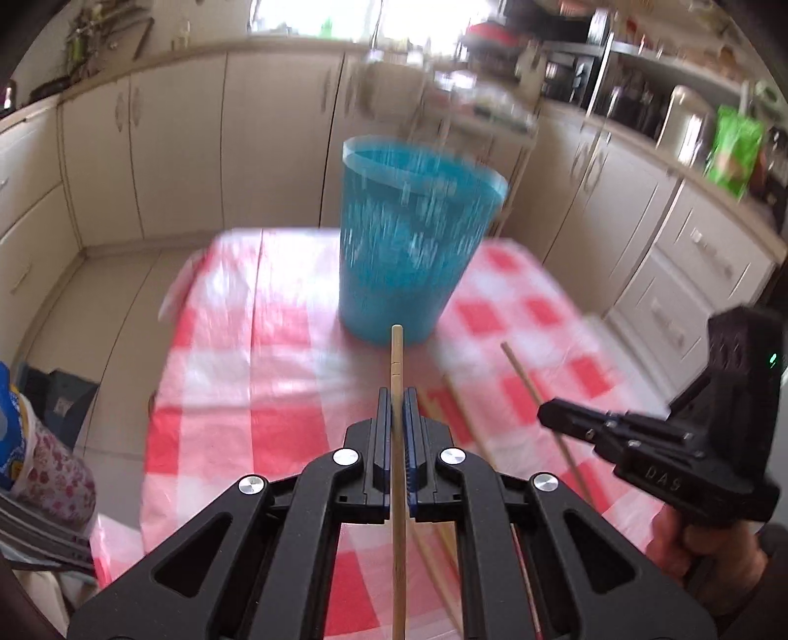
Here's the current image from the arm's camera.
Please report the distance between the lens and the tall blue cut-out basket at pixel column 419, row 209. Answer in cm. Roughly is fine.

Around 18 cm.

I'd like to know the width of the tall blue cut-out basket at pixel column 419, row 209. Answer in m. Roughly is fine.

roughly 0.11 m

